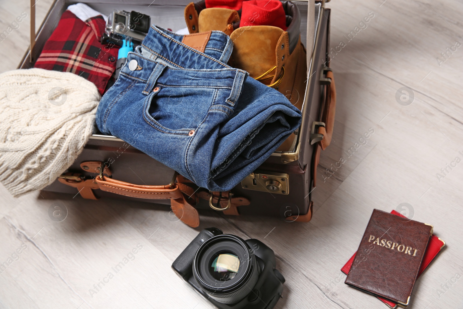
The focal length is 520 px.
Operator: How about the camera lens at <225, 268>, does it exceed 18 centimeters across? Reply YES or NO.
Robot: NO
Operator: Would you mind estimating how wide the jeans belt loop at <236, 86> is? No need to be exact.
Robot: 1 centimeter
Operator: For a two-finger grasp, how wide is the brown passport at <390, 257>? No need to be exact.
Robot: 9 centimeters
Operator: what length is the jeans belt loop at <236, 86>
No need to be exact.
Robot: 5 centimeters
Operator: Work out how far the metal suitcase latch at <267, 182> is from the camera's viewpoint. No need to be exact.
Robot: 72 centimeters
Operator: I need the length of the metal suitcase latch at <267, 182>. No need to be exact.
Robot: 7 centimeters
